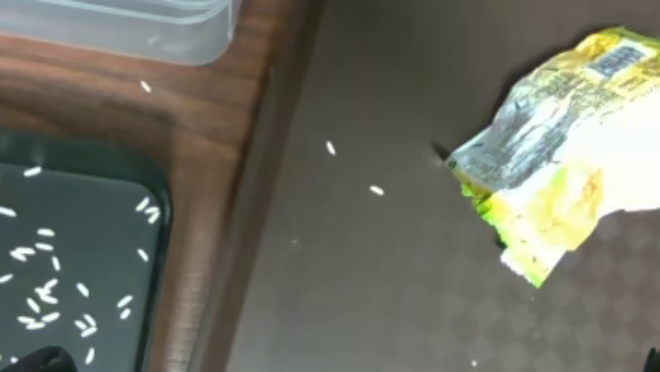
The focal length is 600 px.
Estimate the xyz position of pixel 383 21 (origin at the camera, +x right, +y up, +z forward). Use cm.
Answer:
(2.6, 8.0, 28.9)

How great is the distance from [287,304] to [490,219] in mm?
96

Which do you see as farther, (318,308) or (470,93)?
(470,93)

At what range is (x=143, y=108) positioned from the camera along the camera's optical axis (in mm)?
274

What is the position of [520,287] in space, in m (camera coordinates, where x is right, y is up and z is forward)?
(0.090, -0.048, 0.281)

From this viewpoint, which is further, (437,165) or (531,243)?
(437,165)

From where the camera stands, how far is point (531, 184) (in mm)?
245

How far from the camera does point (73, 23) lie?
260 millimetres

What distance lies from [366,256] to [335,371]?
52mm

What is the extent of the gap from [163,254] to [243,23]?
0.112m

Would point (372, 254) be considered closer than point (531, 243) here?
No

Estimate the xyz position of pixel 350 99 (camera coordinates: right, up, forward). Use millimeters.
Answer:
(10, 41, 282)

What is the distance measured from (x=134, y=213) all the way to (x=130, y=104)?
0.049 metres

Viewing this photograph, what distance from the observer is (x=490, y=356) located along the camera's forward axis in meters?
0.276

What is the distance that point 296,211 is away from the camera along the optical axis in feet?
0.896

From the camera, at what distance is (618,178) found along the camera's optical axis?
26.0cm

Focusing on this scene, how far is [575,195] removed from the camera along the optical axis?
0.825ft

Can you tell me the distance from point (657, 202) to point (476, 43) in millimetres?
114

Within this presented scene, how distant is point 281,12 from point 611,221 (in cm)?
19.1

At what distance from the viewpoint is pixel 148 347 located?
26.0cm

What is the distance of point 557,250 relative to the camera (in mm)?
258
